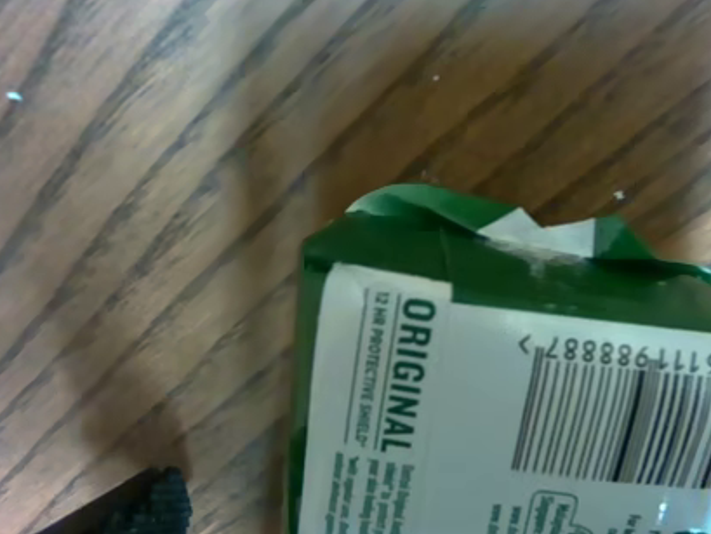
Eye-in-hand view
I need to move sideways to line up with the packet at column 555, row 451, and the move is 16mm to the right.
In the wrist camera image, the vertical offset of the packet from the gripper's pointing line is 30mm up.
